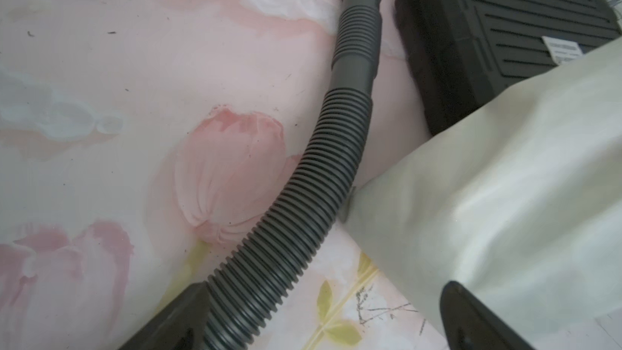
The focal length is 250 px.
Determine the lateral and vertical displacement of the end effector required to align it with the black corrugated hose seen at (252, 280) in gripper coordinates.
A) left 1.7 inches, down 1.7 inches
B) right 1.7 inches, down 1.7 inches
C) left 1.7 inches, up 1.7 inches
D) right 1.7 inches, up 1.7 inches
A
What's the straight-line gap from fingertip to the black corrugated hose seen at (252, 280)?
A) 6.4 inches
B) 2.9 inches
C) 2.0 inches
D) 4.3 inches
B
